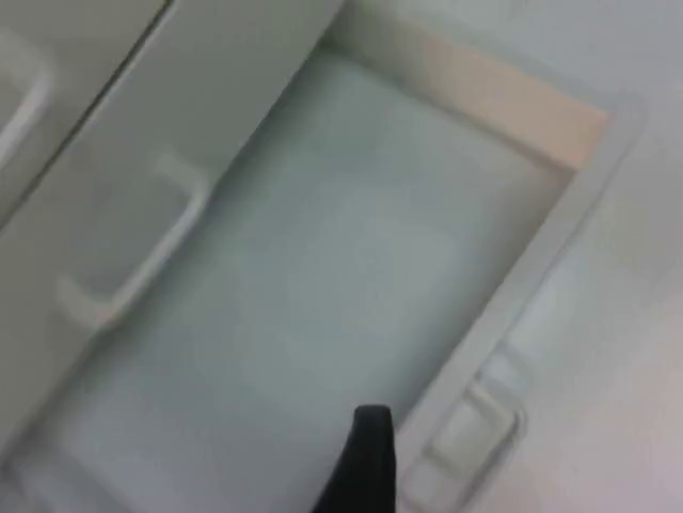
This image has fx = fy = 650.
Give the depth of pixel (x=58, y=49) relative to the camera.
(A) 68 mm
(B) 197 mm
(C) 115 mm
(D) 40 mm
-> (B)
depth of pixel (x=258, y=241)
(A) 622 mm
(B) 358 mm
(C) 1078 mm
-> (B)
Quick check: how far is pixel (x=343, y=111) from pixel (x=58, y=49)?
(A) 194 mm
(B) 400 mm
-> (A)
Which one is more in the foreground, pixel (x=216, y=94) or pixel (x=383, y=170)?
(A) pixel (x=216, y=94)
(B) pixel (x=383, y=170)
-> (A)
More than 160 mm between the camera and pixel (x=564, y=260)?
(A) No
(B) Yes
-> (B)
